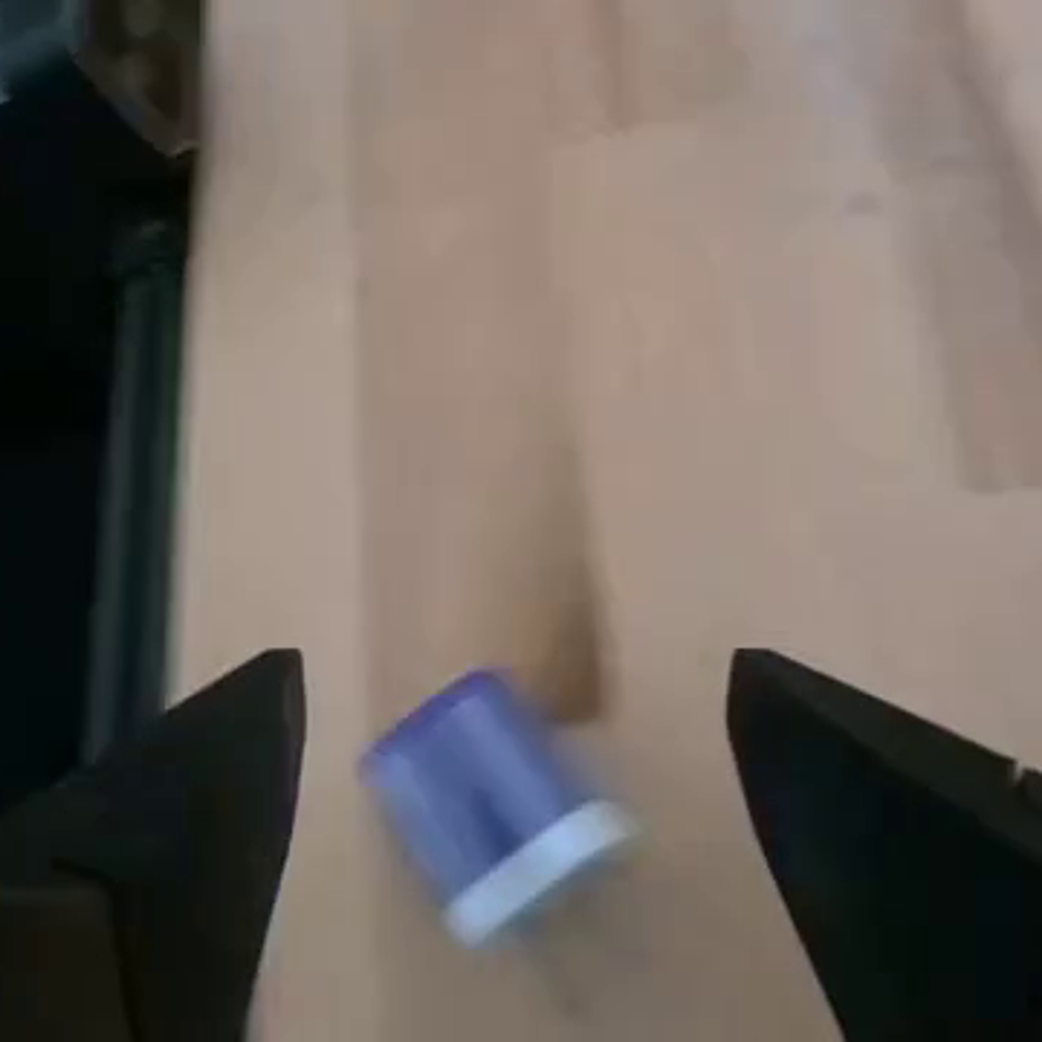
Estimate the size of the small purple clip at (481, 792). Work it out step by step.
Physical size ≈ 3.6 cm
Edges: (420, 707), (553, 893)
Size in pixels = sqrt((553 - 420)^2 + (893 - 707)^2) = 229 px
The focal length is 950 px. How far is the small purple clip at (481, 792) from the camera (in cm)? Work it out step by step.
Depth = focal length * physical size / size in pixels = 950 * 3.6 / 229 = 14.9 cm
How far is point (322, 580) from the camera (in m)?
0.205
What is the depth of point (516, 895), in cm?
14.5
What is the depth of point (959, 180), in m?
0.190
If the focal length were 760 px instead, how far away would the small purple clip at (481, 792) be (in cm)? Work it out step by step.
Depth = focal length * physical size / size in pixels = 760 * 3.6 / 229 = 11.9 cm
